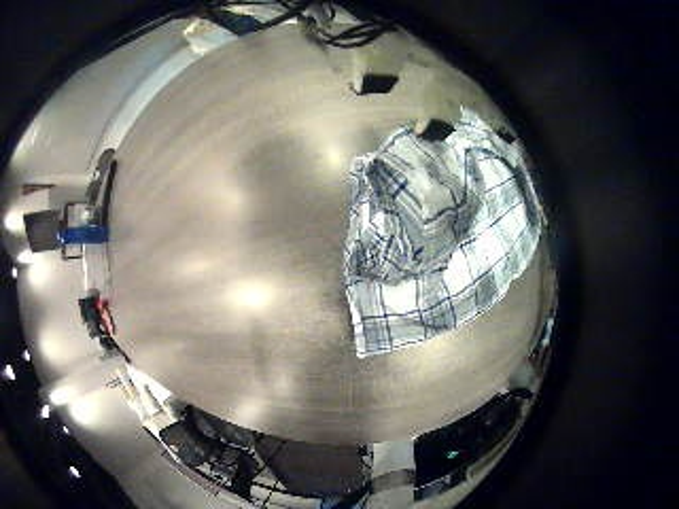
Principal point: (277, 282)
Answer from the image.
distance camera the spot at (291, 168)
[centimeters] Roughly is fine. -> 15 centimeters.
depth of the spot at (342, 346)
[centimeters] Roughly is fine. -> 16 centimeters.
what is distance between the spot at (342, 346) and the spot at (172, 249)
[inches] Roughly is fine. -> 12 inches.
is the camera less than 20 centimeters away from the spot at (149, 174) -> No.
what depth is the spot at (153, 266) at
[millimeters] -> 278 millimeters.
